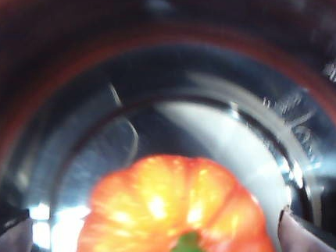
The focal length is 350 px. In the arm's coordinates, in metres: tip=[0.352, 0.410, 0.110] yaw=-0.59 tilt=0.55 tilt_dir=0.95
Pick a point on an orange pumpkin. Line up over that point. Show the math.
Orange pumpkin: pixel (173, 246)
Spot straight below the gripper: (156, 218)
Offset right in the image ≈ 0.005 m
Offset up in the image ≈ -0.009 m
Image right, in the arm's axes = (cos(yaw), sin(yaw)) = (cos(-0.59), sin(-0.59)) = (0.831, -0.556)
Image up, in the arm's axes = (-sin(yaw), cos(yaw)) = (0.556, 0.831)
Move = offset right × image right + offset up × image up = 0.005 × (0.831, -0.556) + (-0.009) × (0.556, 0.831) = (-0.001, -0.010) m
Target = tip + move = (0.352, 0.410) + (-0.001, -0.010) = (0.351, 0.400) m
Distance to move = √((-0.001)² + (-0.010)²) = 0.010 m
Already lined up (within 0.02 m)? 0.010 < 0.02, so yes
